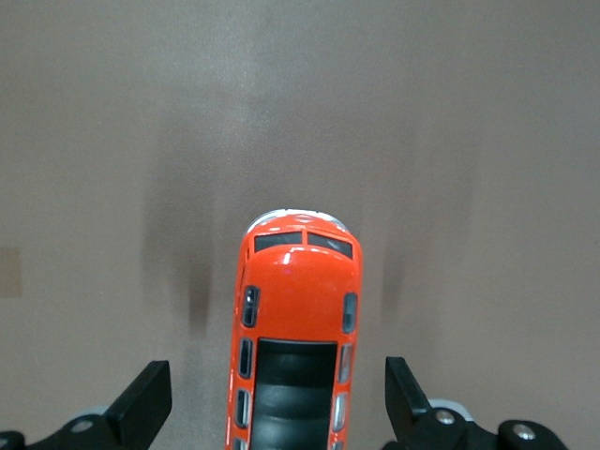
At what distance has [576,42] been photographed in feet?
0.572

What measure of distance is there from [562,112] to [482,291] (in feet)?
0.314

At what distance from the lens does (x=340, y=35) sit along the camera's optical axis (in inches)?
6.52

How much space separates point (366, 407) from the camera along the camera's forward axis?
0.577 feet

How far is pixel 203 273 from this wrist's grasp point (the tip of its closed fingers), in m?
0.055

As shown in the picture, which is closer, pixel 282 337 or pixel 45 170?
pixel 282 337

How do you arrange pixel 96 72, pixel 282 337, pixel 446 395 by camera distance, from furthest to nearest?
pixel 446 395 → pixel 96 72 → pixel 282 337

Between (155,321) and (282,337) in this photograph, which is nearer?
(282,337)

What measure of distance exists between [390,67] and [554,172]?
0.096 metres

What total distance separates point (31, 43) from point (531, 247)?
24.8 centimetres

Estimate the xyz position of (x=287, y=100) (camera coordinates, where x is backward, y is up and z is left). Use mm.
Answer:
(-165, 59, 7)

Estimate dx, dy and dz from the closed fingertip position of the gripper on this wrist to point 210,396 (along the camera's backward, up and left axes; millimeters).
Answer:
(-6, -16, 33)

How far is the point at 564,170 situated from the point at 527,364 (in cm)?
9.9

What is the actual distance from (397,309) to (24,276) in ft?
0.561

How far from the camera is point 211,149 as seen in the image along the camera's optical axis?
16.4cm

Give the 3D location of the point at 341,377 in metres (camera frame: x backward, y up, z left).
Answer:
(-0.125, -0.051, -0.013)

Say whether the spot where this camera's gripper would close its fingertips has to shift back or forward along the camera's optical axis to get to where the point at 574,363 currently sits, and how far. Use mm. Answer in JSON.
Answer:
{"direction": "forward", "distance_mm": 19}

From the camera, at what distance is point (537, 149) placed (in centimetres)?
17.6

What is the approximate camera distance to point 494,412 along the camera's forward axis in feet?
0.595

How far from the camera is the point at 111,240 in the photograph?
16.3 cm

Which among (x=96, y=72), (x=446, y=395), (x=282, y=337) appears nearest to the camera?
(x=282, y=337)

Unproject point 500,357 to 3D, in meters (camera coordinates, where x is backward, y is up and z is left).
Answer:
(-0.180, -0.064, -0.098)

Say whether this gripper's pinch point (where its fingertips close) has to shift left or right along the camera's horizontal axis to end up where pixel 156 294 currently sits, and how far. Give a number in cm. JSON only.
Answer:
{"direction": "left", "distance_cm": 5.7}

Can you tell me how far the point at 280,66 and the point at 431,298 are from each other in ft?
0.428

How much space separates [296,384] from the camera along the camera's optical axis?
0.121 m

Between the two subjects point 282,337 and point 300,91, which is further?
point 300,91

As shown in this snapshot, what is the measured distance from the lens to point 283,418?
0.121 meters
